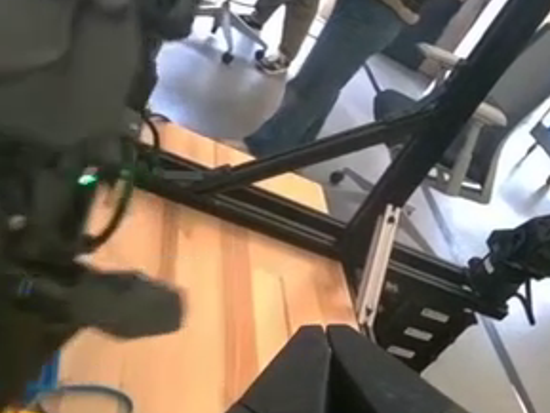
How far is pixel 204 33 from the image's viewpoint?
361.7 centimetres

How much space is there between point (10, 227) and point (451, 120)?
0.562 meters

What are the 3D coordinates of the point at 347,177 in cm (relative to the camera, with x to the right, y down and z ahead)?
(37.0, -14.3, 318.1)

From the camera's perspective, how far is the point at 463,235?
3.253 meters

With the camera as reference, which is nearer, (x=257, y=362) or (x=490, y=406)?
(x=257, y=362)

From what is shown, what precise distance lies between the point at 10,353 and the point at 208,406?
0.258 meters

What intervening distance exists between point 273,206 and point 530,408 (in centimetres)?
210.5

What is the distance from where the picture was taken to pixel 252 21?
368.8cm

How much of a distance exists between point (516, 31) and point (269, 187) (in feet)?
1.229

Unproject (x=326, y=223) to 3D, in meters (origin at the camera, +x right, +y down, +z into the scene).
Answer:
(0.071, 0.025, 0.853)

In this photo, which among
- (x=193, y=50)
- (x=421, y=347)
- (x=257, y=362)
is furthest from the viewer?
(x=193, y=50)

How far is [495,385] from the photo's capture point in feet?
8.073

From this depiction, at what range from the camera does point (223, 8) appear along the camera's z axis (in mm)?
3571

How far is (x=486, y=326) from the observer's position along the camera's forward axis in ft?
9.254

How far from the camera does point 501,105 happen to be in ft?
8.274

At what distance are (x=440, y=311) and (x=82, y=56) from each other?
0.757 m

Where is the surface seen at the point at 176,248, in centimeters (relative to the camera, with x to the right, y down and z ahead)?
(-10.9, 4.7, 67.9)

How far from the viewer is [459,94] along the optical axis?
0.697 metres

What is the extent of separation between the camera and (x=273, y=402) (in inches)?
2.87

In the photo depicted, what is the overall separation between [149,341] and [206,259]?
154mm

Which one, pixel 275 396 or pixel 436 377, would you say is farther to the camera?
pixel 436 377

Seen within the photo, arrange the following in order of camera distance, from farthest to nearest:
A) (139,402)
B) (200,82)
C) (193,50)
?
(193,50) → (200,82) → (139,402)

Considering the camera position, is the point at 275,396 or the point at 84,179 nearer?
the point at 275,396
